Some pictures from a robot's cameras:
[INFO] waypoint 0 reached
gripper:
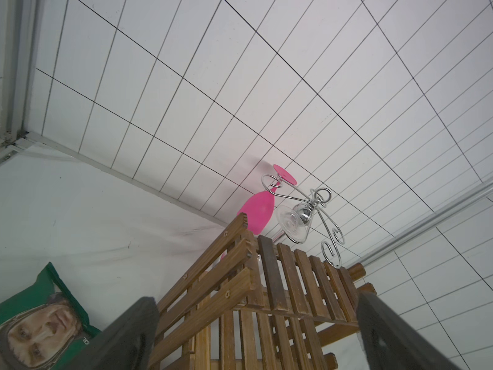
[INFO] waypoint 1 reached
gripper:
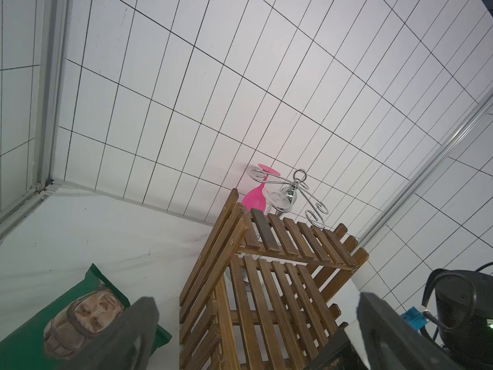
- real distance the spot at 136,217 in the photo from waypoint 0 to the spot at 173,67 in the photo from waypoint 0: 34.1 cm.
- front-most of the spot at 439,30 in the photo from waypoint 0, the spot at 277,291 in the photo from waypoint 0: The spot at 277,291 in the photo from waypoint 0.
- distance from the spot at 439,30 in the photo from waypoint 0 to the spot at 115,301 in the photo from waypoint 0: 80.2 cm.
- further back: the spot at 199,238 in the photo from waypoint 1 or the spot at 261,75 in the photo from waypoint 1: The spot at 199,238 in the photo from waypoint 1.
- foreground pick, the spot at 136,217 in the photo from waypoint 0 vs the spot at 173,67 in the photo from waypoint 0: The spot at 173,67 in the photo from waypoint 0.
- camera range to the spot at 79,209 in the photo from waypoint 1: 52.8 cm.
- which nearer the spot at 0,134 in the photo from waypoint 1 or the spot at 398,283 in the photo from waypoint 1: The spot at 0,134 in the photo from waypoint 1.
